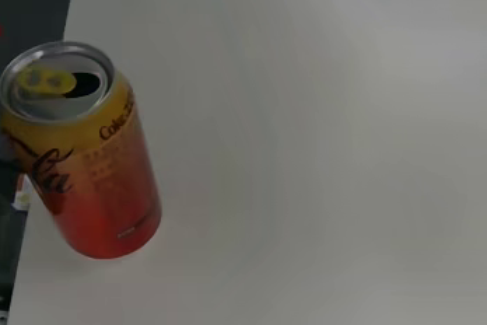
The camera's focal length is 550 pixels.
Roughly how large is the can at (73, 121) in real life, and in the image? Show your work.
Physical span: about 12.5 cm
Edges: (35, 48), (139, 246)
Span in pixels = sqrt((139 - 35)^2 + (246 - 48)^2) = 224 px
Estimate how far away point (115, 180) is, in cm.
28.1
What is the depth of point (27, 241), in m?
0.349
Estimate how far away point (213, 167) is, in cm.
38.6
